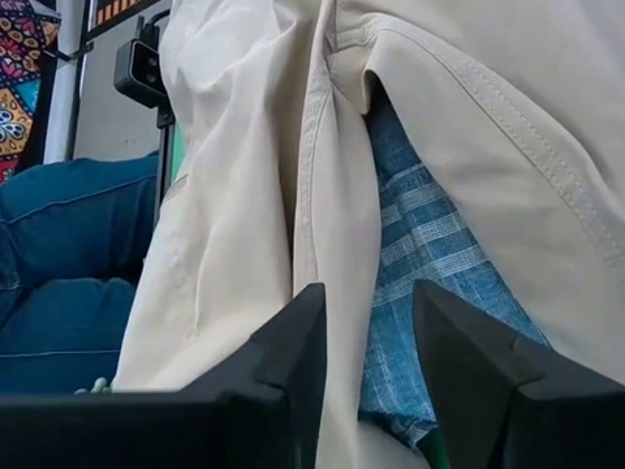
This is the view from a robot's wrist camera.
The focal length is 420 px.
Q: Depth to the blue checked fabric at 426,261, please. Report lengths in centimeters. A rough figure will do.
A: 19cm from the camera.
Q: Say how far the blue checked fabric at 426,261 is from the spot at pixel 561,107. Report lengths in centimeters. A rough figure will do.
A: I get 8cm.
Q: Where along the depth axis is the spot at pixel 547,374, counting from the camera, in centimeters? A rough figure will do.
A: 6cm.
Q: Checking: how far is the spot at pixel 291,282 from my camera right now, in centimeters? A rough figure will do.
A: I'd estimate 21cm.
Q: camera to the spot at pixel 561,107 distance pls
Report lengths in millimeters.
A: Roughly 155mm.
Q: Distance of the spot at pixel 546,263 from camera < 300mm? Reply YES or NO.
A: YES
